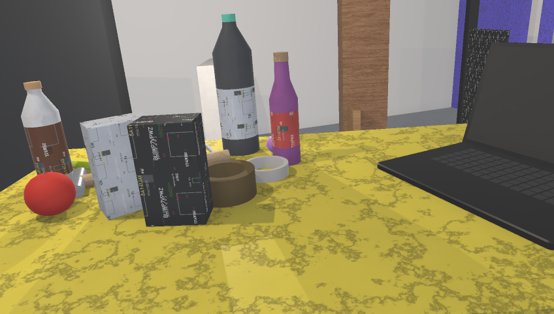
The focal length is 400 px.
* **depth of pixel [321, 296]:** 44.8 centimetres
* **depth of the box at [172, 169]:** 59.7 centimetres
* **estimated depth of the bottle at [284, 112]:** 81.1 centimetres
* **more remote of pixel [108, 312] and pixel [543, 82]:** pixel [543, 82]
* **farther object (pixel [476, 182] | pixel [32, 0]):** pixel [32, 0]
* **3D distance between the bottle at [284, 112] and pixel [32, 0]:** 168.8 centimetres
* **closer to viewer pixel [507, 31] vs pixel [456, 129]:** pixel [456, 129]
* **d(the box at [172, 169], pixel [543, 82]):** 68.1 centimetres
